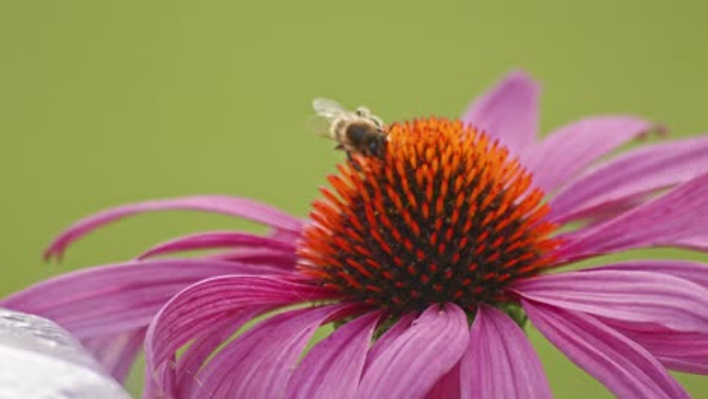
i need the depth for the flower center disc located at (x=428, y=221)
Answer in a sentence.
From the viewpoint of this photo, the flower center disc located at (x=428, y=221) is 28.3cm away.
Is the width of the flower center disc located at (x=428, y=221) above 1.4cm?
Yes.
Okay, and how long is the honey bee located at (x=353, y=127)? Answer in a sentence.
Measured along its longest side, the honey bee located at (x=353, y=127) is about 1.2cm.
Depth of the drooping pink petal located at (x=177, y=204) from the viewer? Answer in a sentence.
As far as I can tell, the drooping pink petal located at (x=177, y=204) is 30.6cm from the camera.
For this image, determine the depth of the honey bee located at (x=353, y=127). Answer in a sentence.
Seen from the camera, the honey bee located at (x=353, y=127) lies at a depth of 28.6cm.
